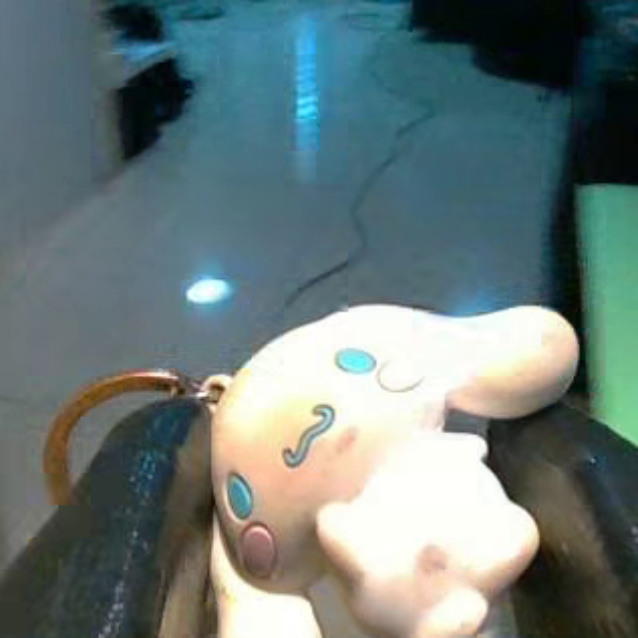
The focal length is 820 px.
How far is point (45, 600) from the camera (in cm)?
6.2
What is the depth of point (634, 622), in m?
0.06
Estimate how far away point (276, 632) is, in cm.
8.6
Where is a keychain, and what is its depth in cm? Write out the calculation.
Location: (345, 480)
Endpoints: (290, 332), (377, 636)
Size in the image = √((377 − 290)² + (636 − 332)²) = 316 px
Physical size ≈ 3.4 cm
Distance from the camera = focal length × physical size ÷ size in the image = 820 × 3.4 ÷ 316 = 8.8 cm
